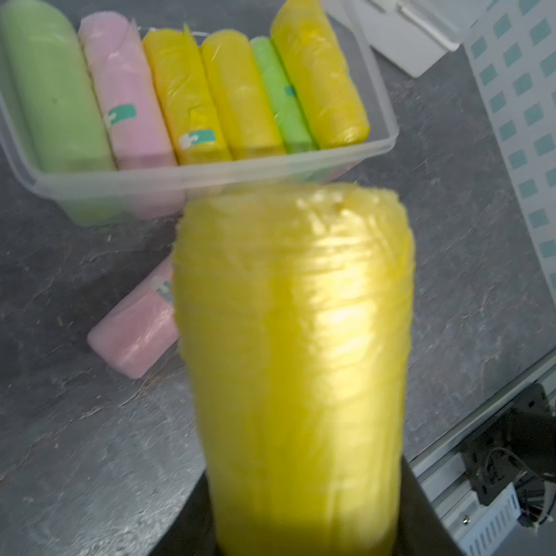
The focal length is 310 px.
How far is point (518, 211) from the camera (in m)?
0.565
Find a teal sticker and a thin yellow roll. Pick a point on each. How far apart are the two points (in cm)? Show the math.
Teal sticker: pixel (203, 135), depth ≈ 25.0 cm
Thin yellow roll: pixel (227, 54), depth ≈ 27.0 cm
Difference across the image ≈ 7.6 cm
Depth difference = 27.0 - 25.0 = 2.0 cm
Straight-line distance = √(difference across the image² + depth difference²) = √(7.6² + 2.0²) = 7.9 cm
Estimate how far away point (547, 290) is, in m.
0.551
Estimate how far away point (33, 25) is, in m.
0.209
